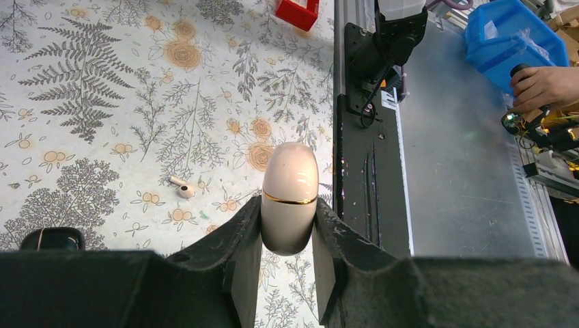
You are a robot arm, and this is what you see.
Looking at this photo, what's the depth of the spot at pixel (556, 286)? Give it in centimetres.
~3.1 centimetres
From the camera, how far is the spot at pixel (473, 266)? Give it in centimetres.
~3.3 centimetres
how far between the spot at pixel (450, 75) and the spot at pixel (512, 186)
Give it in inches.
~11.0 inches
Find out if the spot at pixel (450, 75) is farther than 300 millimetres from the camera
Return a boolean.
True
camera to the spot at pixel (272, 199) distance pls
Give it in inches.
~4.4 inches
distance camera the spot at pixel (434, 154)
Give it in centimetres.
~54.6 centimetres
